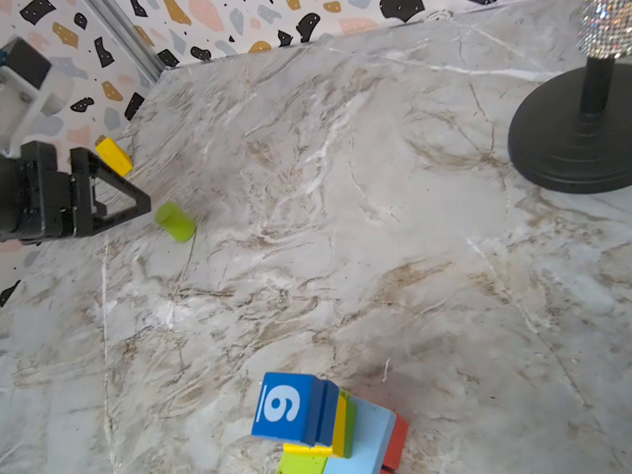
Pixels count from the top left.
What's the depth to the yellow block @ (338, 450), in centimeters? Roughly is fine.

approx. 20 cm

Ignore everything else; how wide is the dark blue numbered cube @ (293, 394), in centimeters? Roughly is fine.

approx. 3 cm

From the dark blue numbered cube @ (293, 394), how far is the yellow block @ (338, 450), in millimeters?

approx. 44 mm

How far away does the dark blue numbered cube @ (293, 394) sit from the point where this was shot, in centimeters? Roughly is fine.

approx. 18 cm

